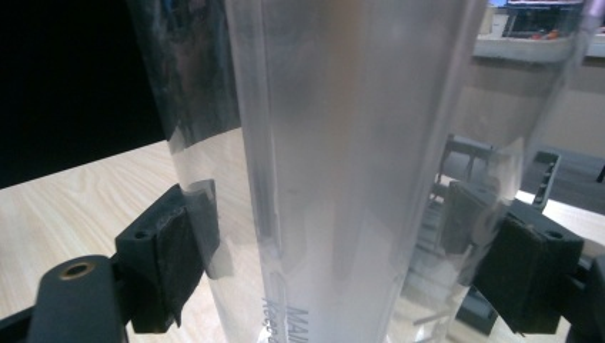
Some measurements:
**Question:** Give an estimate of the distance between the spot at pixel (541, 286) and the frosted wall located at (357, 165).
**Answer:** 0.052 m.

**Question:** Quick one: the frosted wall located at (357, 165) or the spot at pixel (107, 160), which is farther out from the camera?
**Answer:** The spot at pixel (107, 160).

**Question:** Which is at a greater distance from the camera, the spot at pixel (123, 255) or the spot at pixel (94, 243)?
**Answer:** The spot at pixel (94, 243).

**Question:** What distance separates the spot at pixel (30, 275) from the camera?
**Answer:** 0.262 m.

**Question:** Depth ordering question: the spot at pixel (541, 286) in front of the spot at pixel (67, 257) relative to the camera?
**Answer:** Yes.

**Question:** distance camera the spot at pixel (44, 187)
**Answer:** 0.386 m.

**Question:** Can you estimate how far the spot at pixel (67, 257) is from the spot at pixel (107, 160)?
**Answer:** 0.211 m.

